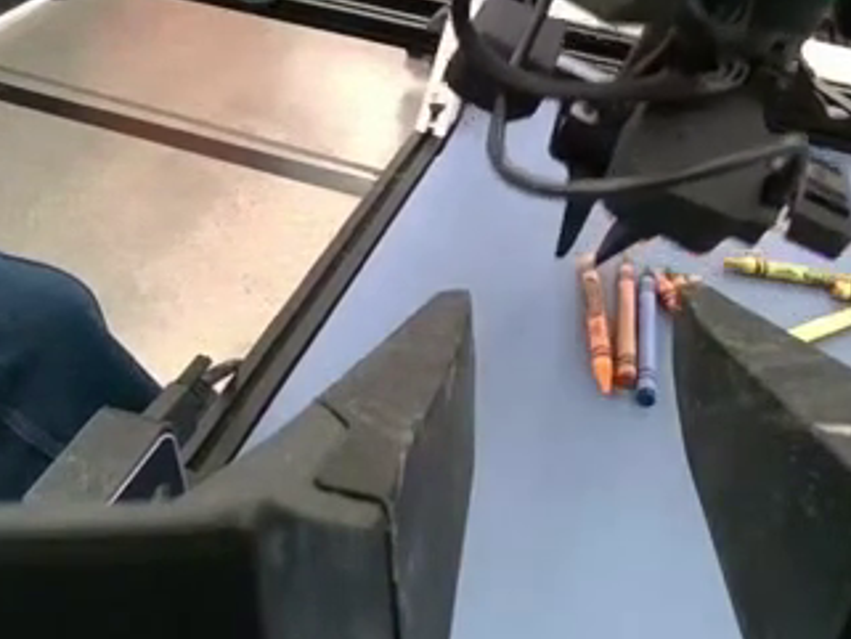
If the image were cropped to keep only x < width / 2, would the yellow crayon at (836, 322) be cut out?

yes

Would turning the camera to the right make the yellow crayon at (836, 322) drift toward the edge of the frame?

no

